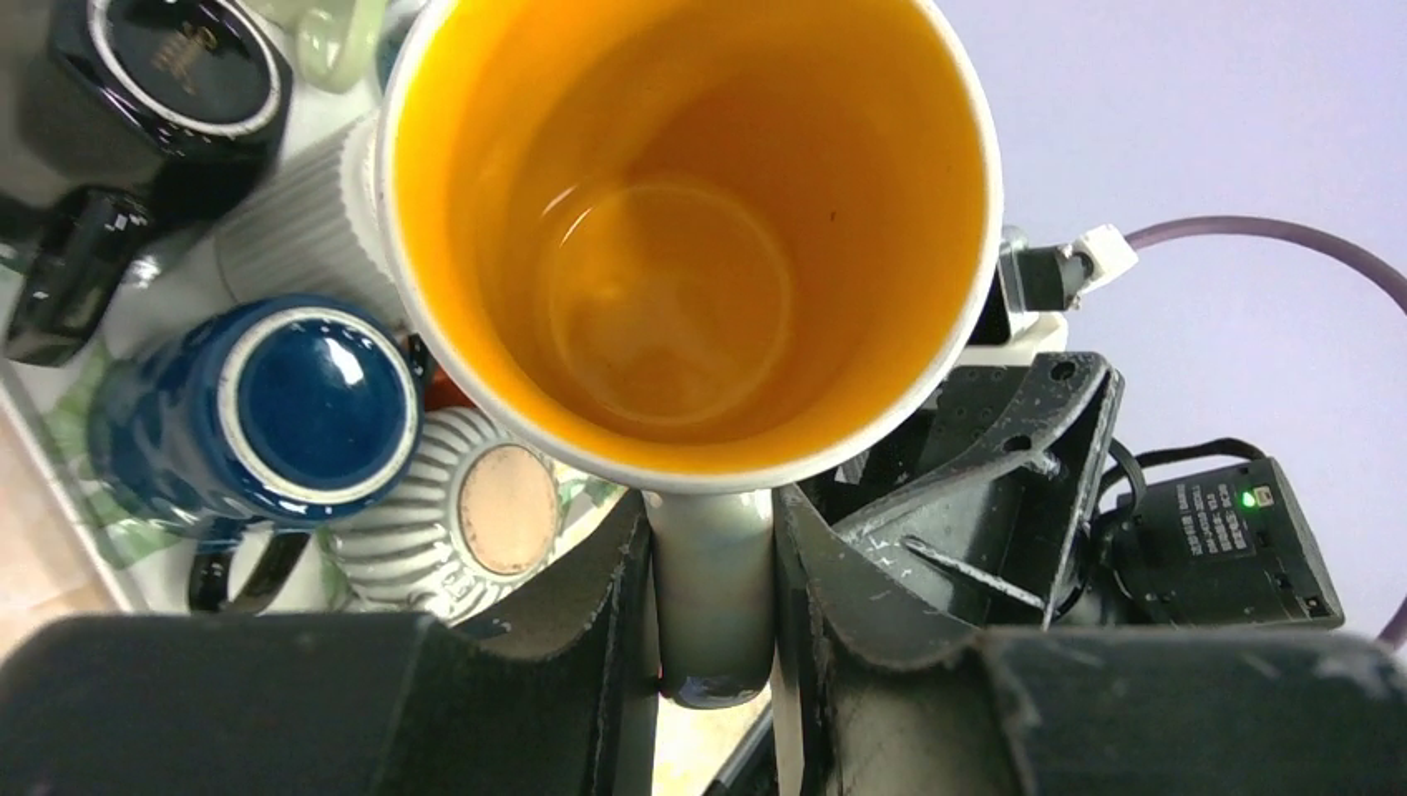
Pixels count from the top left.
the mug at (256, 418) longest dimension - 111 millimetres
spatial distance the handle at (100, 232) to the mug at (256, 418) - 69 millimetres
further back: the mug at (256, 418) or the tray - the tray
